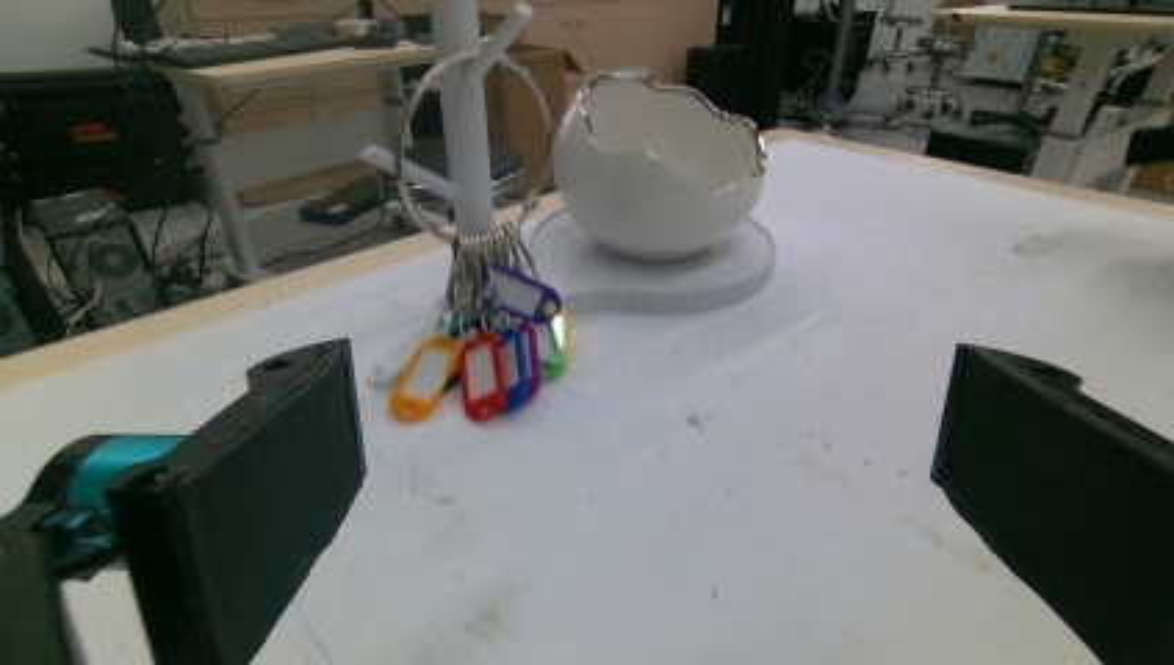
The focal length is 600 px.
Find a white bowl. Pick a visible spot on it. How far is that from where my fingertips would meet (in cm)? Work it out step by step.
Where the fingertips would meet: at (638, 372), depth ≈ 11.4 cm
White bowl: at (629, 192), depth ≈ 34.0 cm
Ahead = object depth − fingertip depth = 34.0 − 11.4 = 22.6 cm
Right of the fingertips ≈ 1.4 cm
Down from the fingertips ≈ -8.7 cm
Total distance = √(ahead² + right² + down²) = √(22.6² + 1.4² + (-8.7)²) = 24.3 cm
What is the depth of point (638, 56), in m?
3.01
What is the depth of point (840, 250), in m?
0.45
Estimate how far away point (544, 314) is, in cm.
30.0
